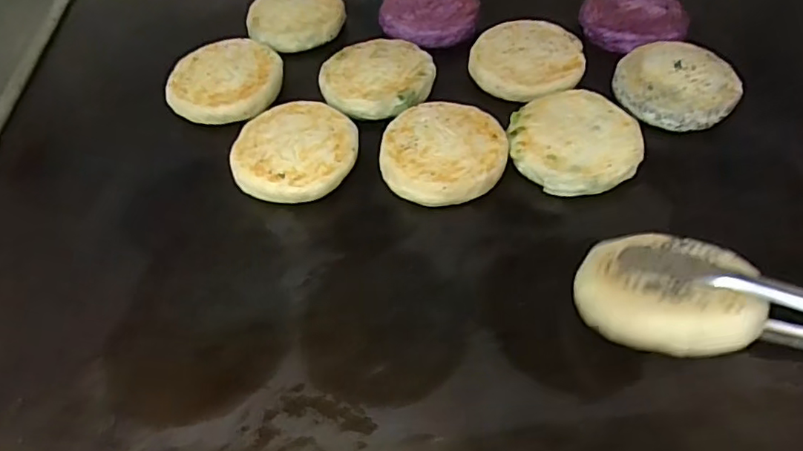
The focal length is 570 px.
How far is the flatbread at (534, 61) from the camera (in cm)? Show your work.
Edge pixels: (468, 61), (586, 61)
Physical size ≈ 12.9 cm
Size in the image = 586 − 468 = 118 px
Distance from the camera = focal length × physical size ÷ size in the image = 570 × 12.9 ÷ 118 = 62.3 cm
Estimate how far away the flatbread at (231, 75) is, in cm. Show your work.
Edge pixels: (166, 81), (282, 81)
Physical size ≈ 12.8 cm
Size in the image = 282 − 166 = 116 px
Distance from the camera = focal length × physical size ÷ size in the image = 570 × 12.8 ÷ 116 = 62.9 cm
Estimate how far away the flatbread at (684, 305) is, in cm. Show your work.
Edge pixels: (574, 277), (768, 316)
Physical size ≈ 14.1 cm
Size in the image = √((768 − 574)² + (316 − 277)²) = 198 px
Distance from the camera = focal length × physical size ÷ size in the image = 570 × 14.1 ÷ 198 = 40.6 cm
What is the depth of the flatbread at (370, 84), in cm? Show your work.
Edge pixels: (318, 79), (435, 79)
Physical size ≈ 12.7 cm
Size in the image = 435 − 318 = 117 px
Distance from the camera = focal length × physical size ÷ size in the image = 570 × 12.7 ÷ 117 = 61.9 cm
